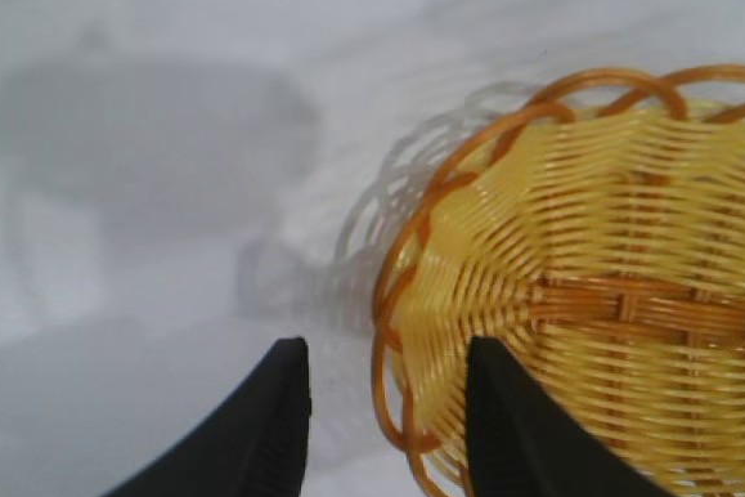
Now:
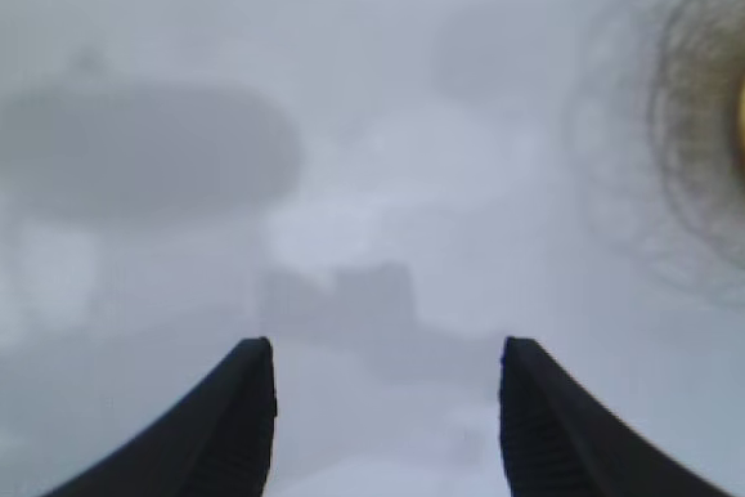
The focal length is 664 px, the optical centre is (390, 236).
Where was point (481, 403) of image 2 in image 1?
hidden
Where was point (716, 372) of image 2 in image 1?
out of view
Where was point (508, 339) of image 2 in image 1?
on the gripper
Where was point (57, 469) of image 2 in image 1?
out of view
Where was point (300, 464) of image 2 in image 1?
out of view
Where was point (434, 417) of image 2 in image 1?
out of view
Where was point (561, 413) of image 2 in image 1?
on the gripper
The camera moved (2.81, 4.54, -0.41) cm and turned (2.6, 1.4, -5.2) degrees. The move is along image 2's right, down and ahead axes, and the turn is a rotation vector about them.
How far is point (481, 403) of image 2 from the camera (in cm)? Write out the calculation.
Match in image 1: hidden, so can't triangulate
Depth by eye ≈ 22.0 cm
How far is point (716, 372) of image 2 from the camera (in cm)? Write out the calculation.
Match in image 1: out of view, so can't triangulate
Depth by eye ≈ 23.4 cm
